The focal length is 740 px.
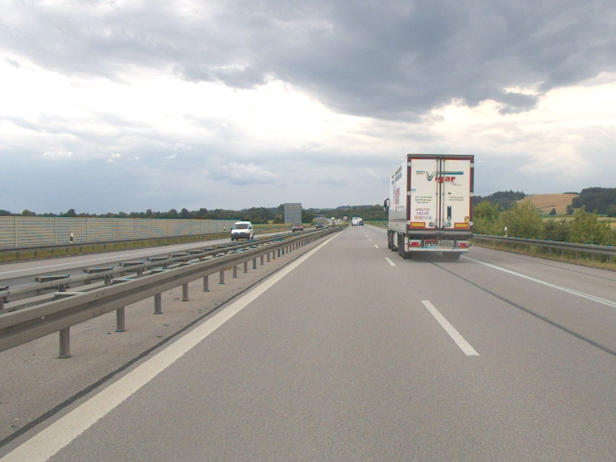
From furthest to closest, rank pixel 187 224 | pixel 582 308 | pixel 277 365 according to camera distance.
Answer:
pixel 187 224 > pixel 582 308 > pixel 277 365

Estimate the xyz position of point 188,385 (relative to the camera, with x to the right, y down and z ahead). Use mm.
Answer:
(-1107, 1362, 6962)

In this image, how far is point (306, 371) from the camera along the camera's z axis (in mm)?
7572

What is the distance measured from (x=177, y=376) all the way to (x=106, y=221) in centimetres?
4965

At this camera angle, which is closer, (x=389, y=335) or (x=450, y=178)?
(x=389, y=335)

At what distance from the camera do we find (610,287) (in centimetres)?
1692

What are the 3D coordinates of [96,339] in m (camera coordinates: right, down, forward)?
(-2.69, 1.32, 9.69)

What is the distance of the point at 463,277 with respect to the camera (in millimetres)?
19907

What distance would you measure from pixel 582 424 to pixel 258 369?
3387 millimetres

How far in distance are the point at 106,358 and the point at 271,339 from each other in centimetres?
218

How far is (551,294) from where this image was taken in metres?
15.2

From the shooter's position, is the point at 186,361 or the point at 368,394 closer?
the point at 368,394

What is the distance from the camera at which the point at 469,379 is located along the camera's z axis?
705 cm

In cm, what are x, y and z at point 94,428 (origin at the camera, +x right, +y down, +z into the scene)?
(-155, 138, 554)

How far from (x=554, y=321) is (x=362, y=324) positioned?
2.96 meters

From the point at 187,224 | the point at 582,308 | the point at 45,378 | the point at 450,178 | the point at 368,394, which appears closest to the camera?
the point at 368,394

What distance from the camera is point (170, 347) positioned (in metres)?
9.02

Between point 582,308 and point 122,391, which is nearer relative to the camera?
point 122,391

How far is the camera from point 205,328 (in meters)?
10.6

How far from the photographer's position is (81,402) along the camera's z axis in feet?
20.7

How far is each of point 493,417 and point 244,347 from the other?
393 centimetres

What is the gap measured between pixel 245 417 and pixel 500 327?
5784 millimetres

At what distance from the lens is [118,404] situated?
20.8ft
